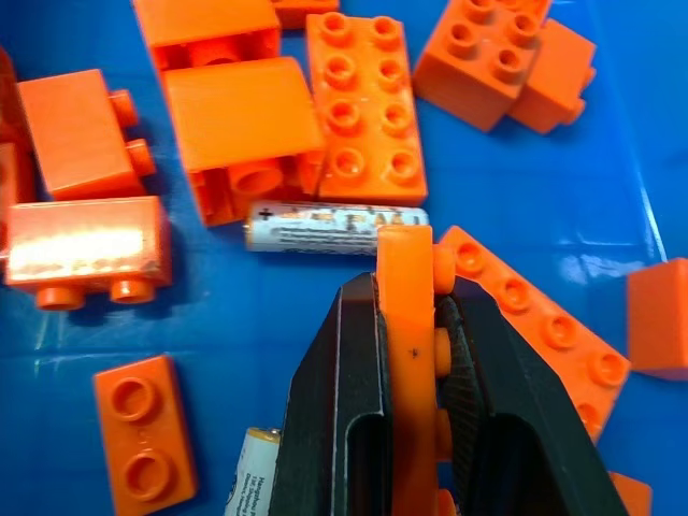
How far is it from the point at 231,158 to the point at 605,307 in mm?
122

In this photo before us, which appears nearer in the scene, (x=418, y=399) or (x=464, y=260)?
(x=418, y=399)

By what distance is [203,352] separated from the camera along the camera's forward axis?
0.11 metres

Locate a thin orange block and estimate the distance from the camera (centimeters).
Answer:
(403, 259), 8.0 centimeters

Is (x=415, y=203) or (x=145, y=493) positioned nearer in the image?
(x=145, y=493)

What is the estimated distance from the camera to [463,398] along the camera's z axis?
67mm

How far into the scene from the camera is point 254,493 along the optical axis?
91 mm

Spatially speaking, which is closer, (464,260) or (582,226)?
(464,260)

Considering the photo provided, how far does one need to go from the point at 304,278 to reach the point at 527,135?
0.314ft

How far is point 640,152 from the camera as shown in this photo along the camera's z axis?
0.15m

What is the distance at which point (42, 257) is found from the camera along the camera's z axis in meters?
0.09

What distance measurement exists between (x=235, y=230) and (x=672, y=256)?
0.471 feet

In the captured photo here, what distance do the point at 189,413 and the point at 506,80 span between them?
13.0 cm

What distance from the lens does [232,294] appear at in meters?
0.11

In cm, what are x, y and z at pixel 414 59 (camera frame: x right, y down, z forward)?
(2.7, -7.0, 14.9)

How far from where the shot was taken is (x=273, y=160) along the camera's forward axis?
103mm

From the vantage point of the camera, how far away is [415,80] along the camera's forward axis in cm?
13.9

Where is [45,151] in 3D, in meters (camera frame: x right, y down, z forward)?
(-0.069, -0.025, 0.098)
